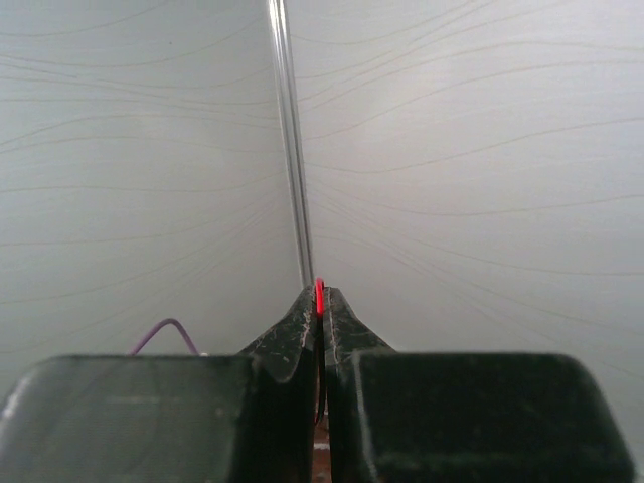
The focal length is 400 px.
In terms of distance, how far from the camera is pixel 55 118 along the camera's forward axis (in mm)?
630

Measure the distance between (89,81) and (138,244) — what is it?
0.299 meters

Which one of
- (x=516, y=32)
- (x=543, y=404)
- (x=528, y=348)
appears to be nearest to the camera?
(x=543, y=404)

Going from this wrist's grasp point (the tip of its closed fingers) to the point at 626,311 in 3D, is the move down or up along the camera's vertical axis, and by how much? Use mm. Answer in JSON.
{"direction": "down", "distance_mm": 83}

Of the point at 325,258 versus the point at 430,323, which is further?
the point at 325,258

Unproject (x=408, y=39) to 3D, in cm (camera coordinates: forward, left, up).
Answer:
(67.1, -14.3, 35.0)

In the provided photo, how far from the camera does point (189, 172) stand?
814mm

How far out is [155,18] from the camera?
703 mm

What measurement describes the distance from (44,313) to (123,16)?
0.532 meters

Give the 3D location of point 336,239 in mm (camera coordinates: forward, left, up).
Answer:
(1011, -31, 11)

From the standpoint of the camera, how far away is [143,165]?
745 mm

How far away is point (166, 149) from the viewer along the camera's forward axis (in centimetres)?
76.9

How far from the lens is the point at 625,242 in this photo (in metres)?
0.555

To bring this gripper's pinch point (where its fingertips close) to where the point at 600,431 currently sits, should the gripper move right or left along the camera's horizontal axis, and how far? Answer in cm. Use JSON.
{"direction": "right", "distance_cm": 2.7}

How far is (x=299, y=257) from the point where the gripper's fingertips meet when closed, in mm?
960

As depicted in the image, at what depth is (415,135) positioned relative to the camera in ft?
2.395

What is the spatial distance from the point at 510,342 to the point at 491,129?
1.342ft

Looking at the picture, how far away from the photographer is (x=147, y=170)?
753 millimetres

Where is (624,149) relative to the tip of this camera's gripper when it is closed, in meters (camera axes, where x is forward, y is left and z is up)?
(0.366, -0.401, 0.143)

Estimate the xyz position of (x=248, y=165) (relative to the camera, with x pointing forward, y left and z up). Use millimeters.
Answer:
(911, 176, 182)

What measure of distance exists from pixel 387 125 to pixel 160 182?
0.459 meters

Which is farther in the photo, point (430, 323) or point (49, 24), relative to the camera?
point (430, 323)

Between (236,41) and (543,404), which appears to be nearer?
(543,404)

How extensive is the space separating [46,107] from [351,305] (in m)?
0.786

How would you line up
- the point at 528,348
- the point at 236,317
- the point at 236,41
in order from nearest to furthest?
the point at 528,348
the point at 236,41
the point at 236,317

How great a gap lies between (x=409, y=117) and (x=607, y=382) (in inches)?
22.45

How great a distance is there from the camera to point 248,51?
84.5 cm
